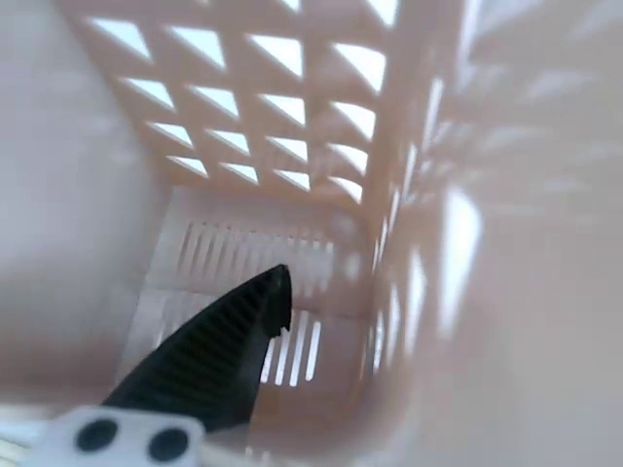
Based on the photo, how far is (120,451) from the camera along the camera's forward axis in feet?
0.23

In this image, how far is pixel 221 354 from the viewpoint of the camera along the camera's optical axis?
99mm

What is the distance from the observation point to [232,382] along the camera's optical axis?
0.10 meters

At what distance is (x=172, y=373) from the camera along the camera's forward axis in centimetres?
9.2

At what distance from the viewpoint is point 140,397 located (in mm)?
86

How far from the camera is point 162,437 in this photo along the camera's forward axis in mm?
73

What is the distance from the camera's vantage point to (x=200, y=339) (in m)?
0.10

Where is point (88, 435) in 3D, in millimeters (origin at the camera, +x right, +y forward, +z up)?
(-37, 71, -33)

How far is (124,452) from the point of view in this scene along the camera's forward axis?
0.226 feet

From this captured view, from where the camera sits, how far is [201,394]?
91 millimetres
